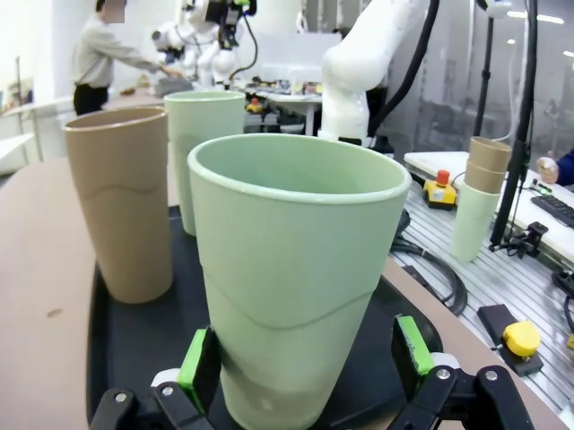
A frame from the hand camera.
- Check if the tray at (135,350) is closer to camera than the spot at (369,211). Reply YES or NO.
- NO.
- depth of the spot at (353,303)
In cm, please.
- About 10.5 cm.
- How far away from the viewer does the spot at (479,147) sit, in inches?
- About 20.4 in.
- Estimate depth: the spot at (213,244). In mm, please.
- About 102 mm.
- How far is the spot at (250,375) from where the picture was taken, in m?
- About 0.120 m.
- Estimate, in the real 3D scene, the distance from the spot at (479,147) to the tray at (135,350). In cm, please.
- About 60.2 cm.
